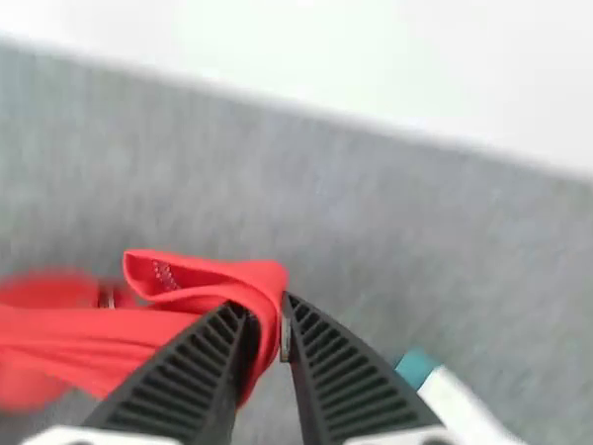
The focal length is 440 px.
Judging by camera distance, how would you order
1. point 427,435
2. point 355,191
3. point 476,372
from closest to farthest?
point 427,435 → point 476,372 → point 355,191

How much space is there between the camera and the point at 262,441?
33.2 cm

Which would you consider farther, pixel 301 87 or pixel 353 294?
pixel 301 87

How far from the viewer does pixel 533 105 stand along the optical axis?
17.70 inches

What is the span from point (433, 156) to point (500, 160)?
0.083 metres

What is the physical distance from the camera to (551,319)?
0.422 meters

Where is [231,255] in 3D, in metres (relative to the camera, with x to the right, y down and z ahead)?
(-0.057, 0.029, 0.390)

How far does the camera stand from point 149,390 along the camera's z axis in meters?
0.088

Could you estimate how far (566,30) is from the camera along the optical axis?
37.5 cm

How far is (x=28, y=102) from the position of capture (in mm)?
420

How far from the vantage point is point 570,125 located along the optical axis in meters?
0.468

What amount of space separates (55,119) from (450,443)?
1.453ft

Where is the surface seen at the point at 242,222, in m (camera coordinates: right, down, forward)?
(-0.049, 0.000, 0.404)

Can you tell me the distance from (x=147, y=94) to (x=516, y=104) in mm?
370

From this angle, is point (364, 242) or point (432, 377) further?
point (364, 242)

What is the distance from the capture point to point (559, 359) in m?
0.406

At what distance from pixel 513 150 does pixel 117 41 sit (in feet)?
1.419

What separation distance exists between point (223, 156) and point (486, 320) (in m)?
0.291

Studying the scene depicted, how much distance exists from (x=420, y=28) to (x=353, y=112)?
11.2cm

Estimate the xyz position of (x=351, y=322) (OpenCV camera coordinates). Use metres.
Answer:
(0.047, 0.087, 0.383)

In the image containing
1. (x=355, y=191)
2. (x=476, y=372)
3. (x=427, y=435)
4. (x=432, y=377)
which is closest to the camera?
(x=427, y=435)

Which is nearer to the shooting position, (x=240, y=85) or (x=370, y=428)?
(x=370, y=428)

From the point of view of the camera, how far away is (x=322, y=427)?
0.083m
